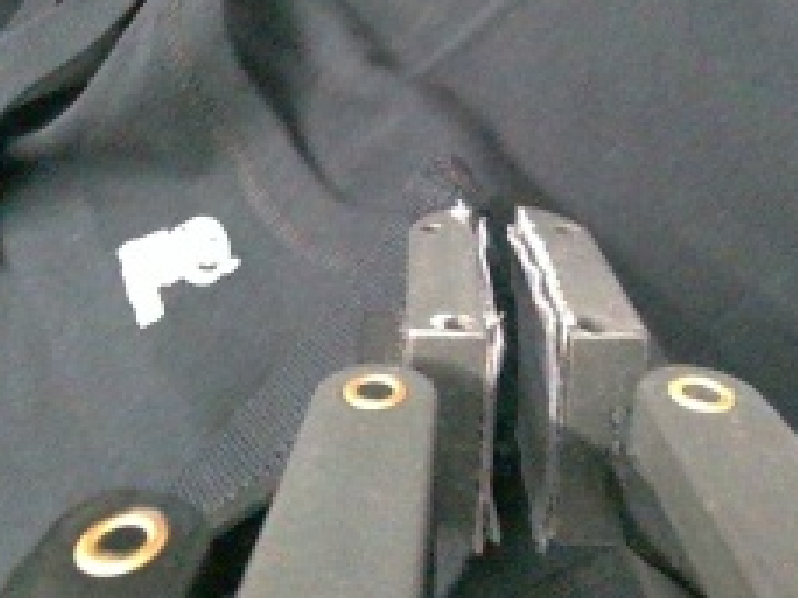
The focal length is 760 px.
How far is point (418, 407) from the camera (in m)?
0.068
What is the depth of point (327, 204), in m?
0.168
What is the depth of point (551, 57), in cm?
17.9
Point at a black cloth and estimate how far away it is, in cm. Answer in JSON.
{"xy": [449, 1], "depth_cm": 19.9}
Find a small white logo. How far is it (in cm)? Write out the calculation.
Position in the image: (176, 257)
Edges: (128, 288), (228, 238)
Apparent span = √((228 − 128)² + (288 − 238)²) = 112 px
True span ≈ 2.7 cm
Depth = focal length × true span / apparent span = 760 × 2.7 / 112 = 18.3 cm
